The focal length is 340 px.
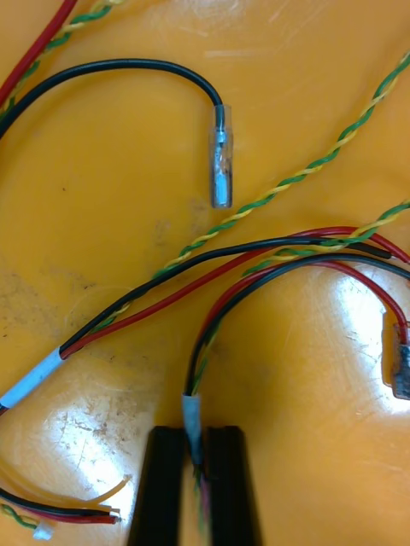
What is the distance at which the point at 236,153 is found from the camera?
7.8cm

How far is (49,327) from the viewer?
0.091 metres

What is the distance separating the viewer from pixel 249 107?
0.075 metres

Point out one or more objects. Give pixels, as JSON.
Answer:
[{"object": "red-and-black cable", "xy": [191, 410]}]

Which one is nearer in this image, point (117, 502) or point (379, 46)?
point (379, 46)

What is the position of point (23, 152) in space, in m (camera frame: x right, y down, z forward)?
(-0.041, -0.029, 0.079)

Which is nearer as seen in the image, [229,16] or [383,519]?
[229,16]

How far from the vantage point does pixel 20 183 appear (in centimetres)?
8.1

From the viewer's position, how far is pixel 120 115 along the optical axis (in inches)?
3.00

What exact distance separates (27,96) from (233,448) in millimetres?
99

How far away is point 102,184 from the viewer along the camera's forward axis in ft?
0.265

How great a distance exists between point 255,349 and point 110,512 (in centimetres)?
7.5

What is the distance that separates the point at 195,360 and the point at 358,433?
2.13 inches

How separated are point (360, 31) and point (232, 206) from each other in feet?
0.147

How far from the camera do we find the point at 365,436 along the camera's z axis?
0.325 ft

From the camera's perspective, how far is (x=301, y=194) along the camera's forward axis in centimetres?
8.0

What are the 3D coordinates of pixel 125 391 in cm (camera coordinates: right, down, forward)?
(-2.1, 3.4, 9.7)
